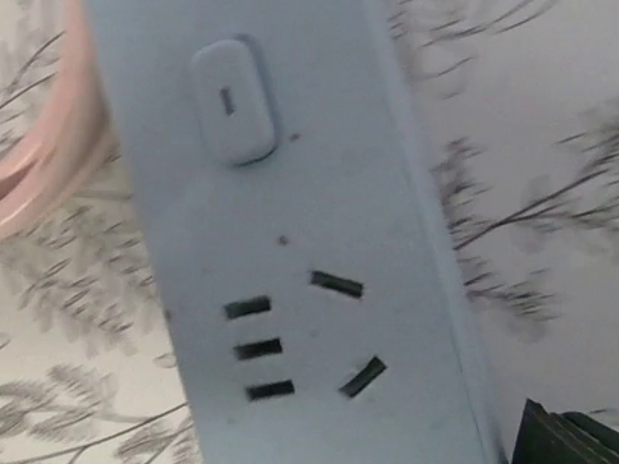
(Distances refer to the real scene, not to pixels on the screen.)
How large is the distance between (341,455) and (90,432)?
0.07 metres

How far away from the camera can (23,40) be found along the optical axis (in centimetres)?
13.6

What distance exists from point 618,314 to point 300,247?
0.05m

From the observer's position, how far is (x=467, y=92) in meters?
0.11

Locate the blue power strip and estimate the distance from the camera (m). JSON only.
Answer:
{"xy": [301, 233], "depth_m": 0.091}

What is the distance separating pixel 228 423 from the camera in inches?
3.79

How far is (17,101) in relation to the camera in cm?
13.8

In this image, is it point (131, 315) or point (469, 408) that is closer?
point (469, 408)

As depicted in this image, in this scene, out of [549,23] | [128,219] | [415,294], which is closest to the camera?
[415,294]

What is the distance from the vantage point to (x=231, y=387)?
0.314 feet

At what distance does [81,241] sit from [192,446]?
0.162ft

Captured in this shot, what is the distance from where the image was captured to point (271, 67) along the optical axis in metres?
0.09

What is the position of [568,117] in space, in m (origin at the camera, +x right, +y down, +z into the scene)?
(0.041, -0.018, 0.109)

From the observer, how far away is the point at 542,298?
0.369 feet

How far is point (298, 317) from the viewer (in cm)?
9.2

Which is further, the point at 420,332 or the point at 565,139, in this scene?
the point at 565,139

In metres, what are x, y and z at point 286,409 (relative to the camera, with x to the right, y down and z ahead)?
(-0.003, 0.025, 0.094)

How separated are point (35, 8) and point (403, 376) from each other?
0.356 ft
